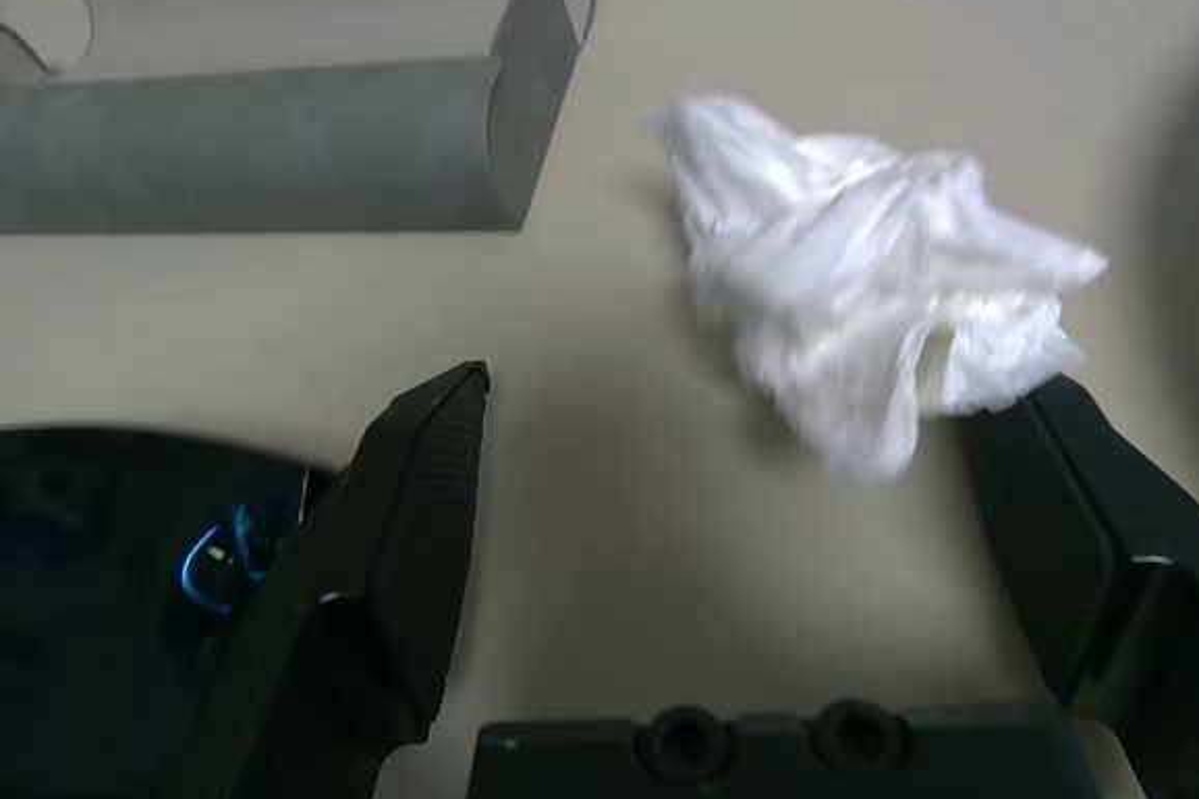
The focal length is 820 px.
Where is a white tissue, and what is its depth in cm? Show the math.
Pixel: (882, 301)
Opposite edges: (692, 263), (1081, 356)
Apparent span = √((1081 - 692)² + (356 - 263)²) = 400 px
Real span ≈ 6.0 cm
Distance = focal length · real span / apparent span = 820 · 6.0 / 400 = 12.3 cm
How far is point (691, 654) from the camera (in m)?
0.112
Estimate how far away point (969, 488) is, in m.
0.119
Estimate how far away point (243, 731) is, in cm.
6.7
